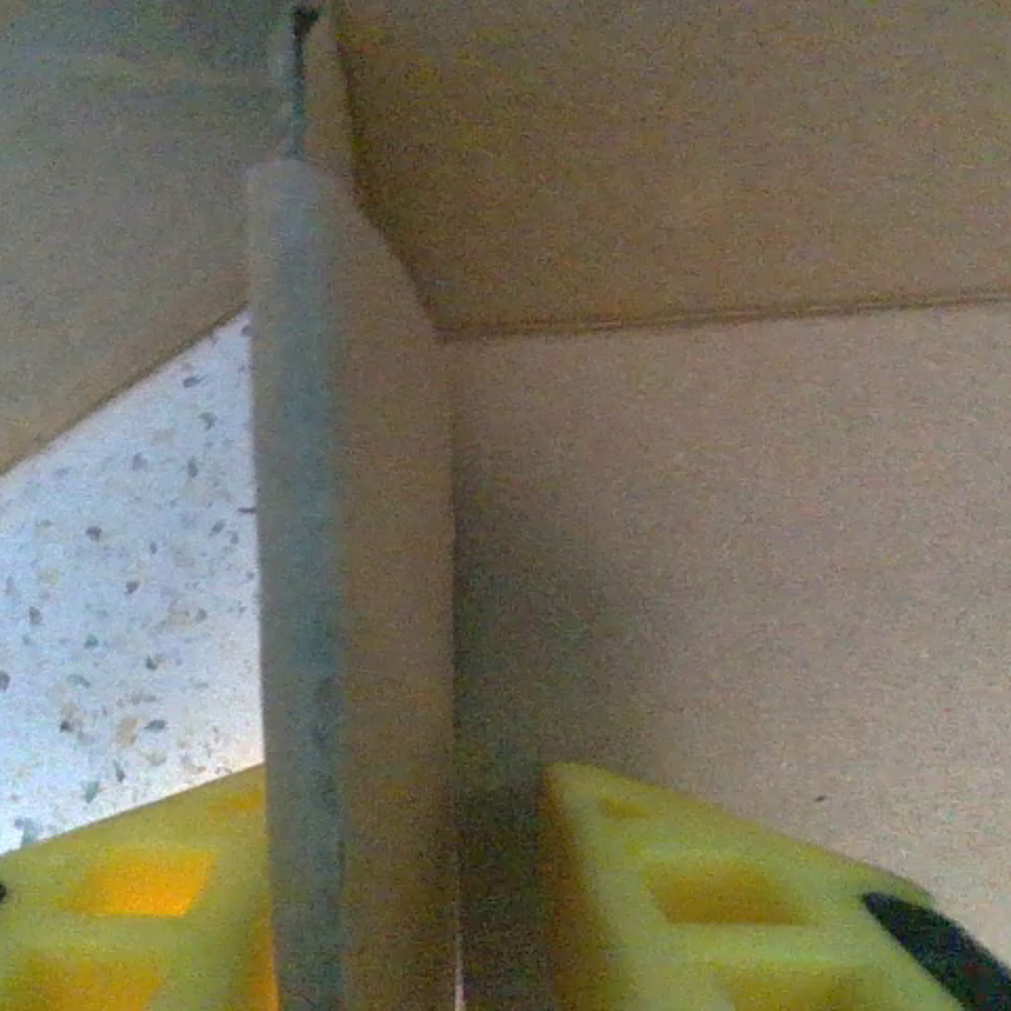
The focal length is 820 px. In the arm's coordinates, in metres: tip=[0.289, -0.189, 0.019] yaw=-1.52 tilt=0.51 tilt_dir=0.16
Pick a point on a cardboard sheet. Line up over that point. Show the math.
Cardboard sheet: pixel (603, 163)
Where the gripper would land: (430, 805)
Offset right in the picture ≈ 0.017 m
Offset up in the picture ≈ 0.064 m
Picture right, in the arm's axes = (cos(yaw), sin(yaw)) = (cos(-1.52), sin(-1.52)) = (0.051, -0.999)
Picture up, in the arm's axes = (-sin(yaw), cos(yaw)) = (0.999, 0.051)
Move = offset right * picture right + offset up * picture up = 0.017 * (0.051, -0.999) + 0.064 * (0.999, 0.051) = (0.065, -0.014) m
Goal = tip + move = (0.289, -0.189) + (0.065, -0.014) = (0.354, -0.203) m
Distance to move = sqrt(0.065^2 + (-0.014)^2) = 0.066 m
Lined up before moving (within 0.02 m)? 0.066 >= 0.02, so no
